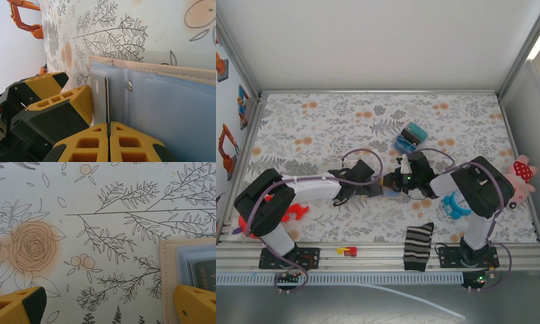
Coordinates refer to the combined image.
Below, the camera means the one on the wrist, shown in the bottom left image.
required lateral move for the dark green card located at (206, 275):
Right
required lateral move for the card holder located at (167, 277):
Right
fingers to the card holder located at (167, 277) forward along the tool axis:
10 millimetres
